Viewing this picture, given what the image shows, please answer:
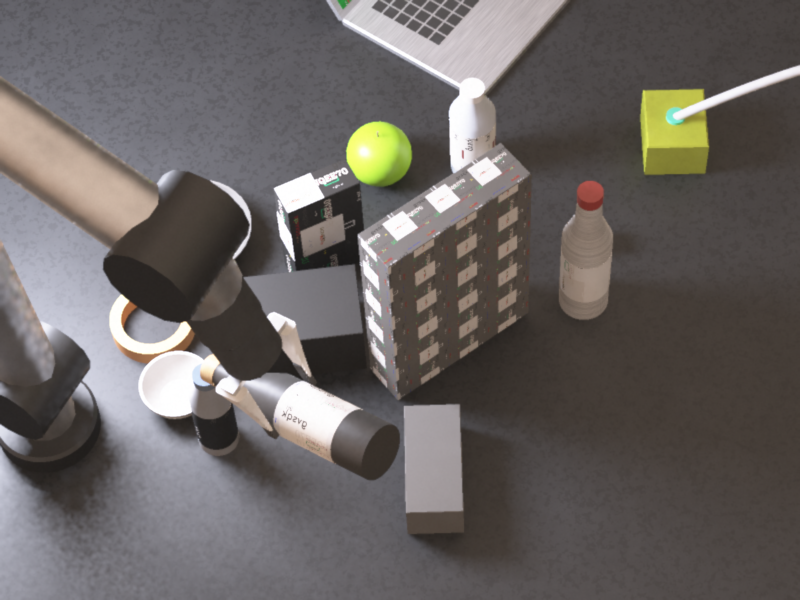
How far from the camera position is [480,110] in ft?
8.763

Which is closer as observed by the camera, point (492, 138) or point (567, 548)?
point (567, 548)

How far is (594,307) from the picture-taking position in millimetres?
2646

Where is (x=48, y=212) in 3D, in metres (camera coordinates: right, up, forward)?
(-0.446, 0.111, 2.778)

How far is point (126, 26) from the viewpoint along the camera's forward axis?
293.2cm

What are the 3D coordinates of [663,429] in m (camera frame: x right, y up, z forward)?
(0.311, -0.153, 2.583)

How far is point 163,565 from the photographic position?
2.513m

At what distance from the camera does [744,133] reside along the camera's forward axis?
2.803 meters

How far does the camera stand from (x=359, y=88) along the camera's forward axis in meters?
2.863

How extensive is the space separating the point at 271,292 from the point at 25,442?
33.8cm

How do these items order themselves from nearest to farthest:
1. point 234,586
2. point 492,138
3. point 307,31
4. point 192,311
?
point 192,311 < point 234,586 < point 492,138 < point 307,31

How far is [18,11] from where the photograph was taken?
9.687 ft

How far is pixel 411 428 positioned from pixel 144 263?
0.687 m

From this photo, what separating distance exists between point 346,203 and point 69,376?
38.8 centimetres

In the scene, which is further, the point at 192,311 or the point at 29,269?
the point at 29,269

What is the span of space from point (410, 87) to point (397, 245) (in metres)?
0.529

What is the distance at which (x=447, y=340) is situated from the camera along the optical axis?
258.5 centimetres
